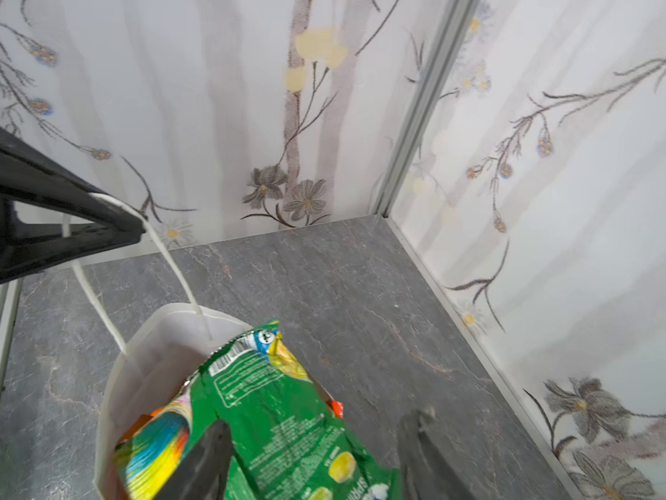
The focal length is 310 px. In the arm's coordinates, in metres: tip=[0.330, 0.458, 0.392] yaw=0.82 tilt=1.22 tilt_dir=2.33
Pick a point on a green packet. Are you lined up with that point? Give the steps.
Green packet: at (311, 492)
Where the gripper would land if it went straight down: (283, 489)
Gap right in the picture ~ 0.013 m
Gap up in the picture ~ -0.001 m
Picture right, in the arm's axes = (cos(yaw), sin(yaw)) = (cos(0.82), sin(0.82)) = (0.682, 0.731)
Picture up, in the arm's axes = (-sin(yaw), cos(yaw)) = (-0.731, 0.682)
Move = gap right * picture right + gap up * picture up = 0.013 * (0.682, 0.731) + (-0.001) * (-0.731, 0.682) = (0.010, 0.009) m
Target = tip + move = (0.330, 0.458) + (0.010, 0.009) = (0.340, 0.467) m
Distance to move = sqrt(0.010**2 + 0.009**2) = 0.013 m
Lined up (within 0.02 m)? 0.013 < 0.02, so yes
